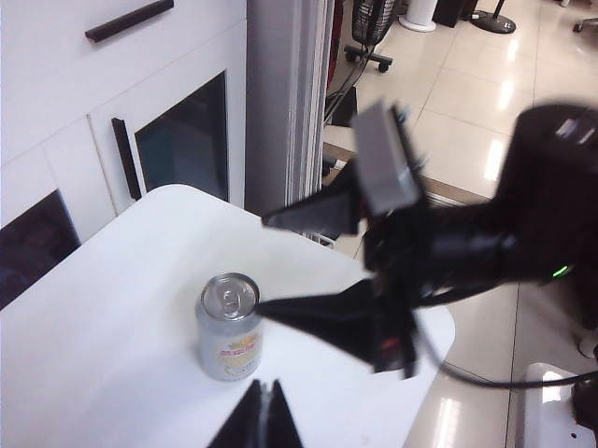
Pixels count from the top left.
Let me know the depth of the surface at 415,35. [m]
2.949m
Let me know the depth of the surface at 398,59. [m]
2.684m
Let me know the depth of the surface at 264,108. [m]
0.952m
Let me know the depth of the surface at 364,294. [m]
0.244m
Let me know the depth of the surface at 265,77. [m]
0.892m
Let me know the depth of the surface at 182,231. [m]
0.579m
